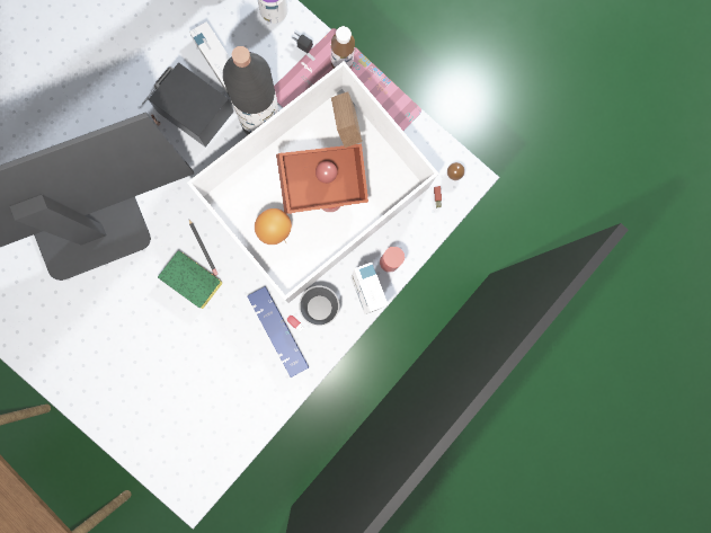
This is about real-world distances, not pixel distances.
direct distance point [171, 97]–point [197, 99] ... 0.05 meters
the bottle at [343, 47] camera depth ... 1.25 meters
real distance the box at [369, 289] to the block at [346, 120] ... 0.34 meters
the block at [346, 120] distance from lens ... 1.18 meters
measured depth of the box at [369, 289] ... 1.12 meters
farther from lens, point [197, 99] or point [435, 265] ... point [435, 265]
